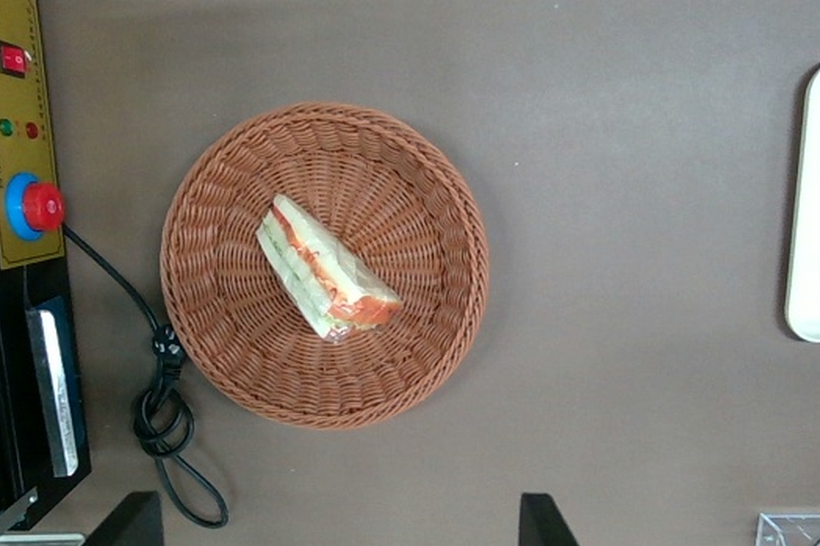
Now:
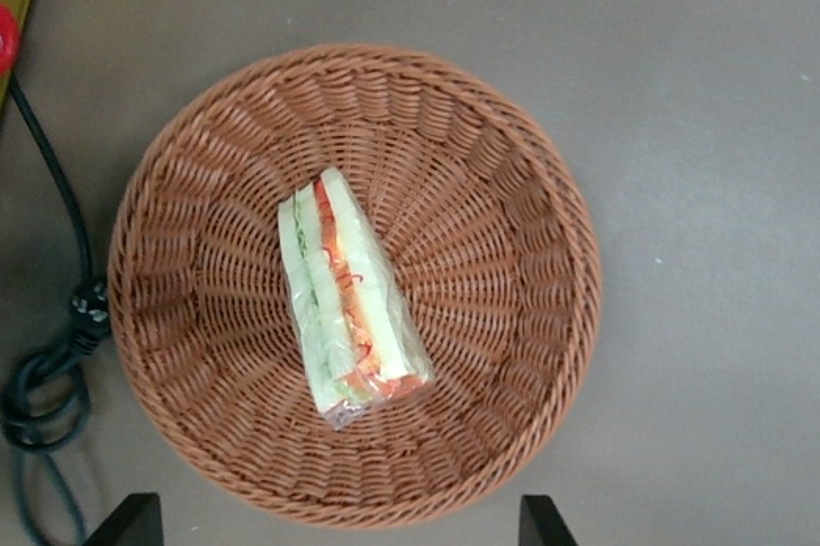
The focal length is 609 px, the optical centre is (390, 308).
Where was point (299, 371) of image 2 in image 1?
[313, 333]
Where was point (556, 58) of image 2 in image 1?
[391, 64]
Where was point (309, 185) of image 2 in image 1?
[268, 211]
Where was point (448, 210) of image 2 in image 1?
[362, 190]
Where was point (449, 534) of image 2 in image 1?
[461, 404]
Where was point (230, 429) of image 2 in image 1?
[286, 388]
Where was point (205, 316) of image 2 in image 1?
[241, 323]
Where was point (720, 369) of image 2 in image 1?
[592, 218]
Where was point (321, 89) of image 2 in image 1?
[251, 150]
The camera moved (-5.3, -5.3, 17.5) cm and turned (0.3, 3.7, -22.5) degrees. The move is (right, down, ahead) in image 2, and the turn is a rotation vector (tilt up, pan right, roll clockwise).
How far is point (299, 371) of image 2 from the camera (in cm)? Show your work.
In image 1: (313, 333)
Lens distortion: small
With the camera's turn undone = (313, 333) rotated by (-0.3, -3.7, 22.5) degrees = (269, 297)
Disparity in y = 297 − 371 = -74 px
Pixels from centre = 297 − 308 = -11 px
Depth = (focal length × move down − pixels from centre × move ahead) ÷ disparity = (609 × (-5.3) − (-11) × 17.5) ÷ (-74) = (-3227.7 − (-192.5)) ÷ (-74) = -3035.2 ÷ (-74) = 41.0 cm
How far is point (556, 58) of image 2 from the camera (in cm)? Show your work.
In image 1: (391, 64)
Lens distortion: small
With the camera's turn undone = (391, 64) rotated by (-0.3, -3.7, 22.5) degrees = (445, 80)
Disparity in x = 445 − 556 = -111 px
Pixels from centre = 445 − 390 = 55 px
Depth = (focal length × move right − pixels from centre × move ahead) ÷ disparity = (609 × (-5.3) − 55 × 17.5) ÷ (-111) = (-3227.7 − 962.5) ÷ (-111) = -4190.2 ÷ (-111) = 37.7 cm
